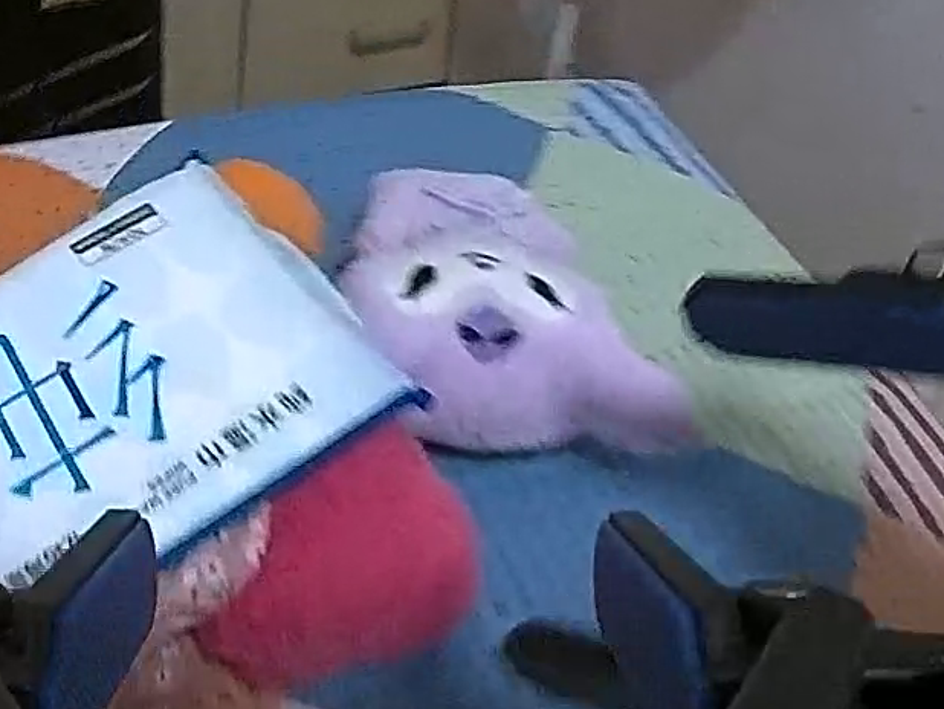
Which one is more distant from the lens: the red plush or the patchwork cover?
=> The patchwork cover.
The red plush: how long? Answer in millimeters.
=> 61 mm.
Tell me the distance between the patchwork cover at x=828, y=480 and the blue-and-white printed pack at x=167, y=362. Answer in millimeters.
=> 187 mm.
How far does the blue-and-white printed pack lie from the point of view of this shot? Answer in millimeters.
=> 236 mm.
